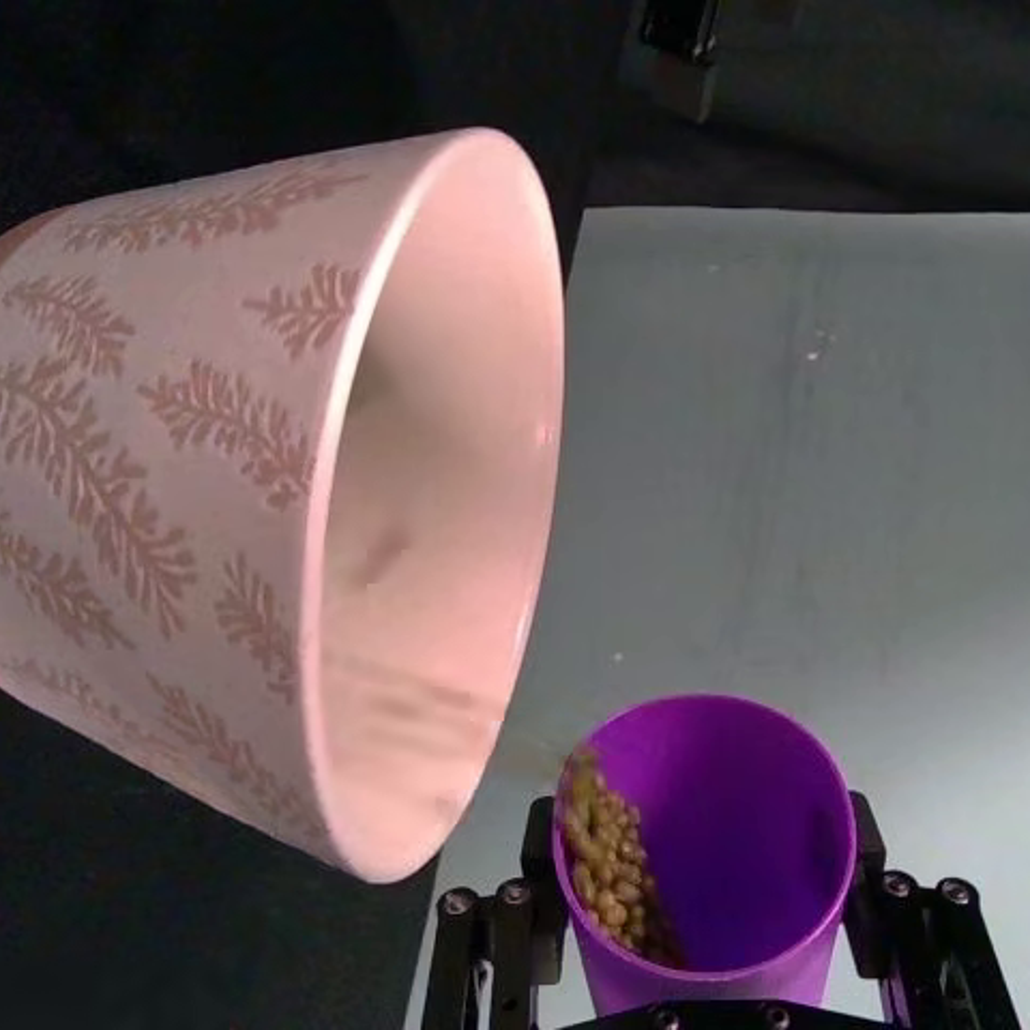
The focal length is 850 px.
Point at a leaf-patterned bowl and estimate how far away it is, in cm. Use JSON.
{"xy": [258, 413], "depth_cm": 9.7}
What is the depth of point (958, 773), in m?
0.71
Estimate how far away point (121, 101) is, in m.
0.15
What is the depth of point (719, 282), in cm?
86.2
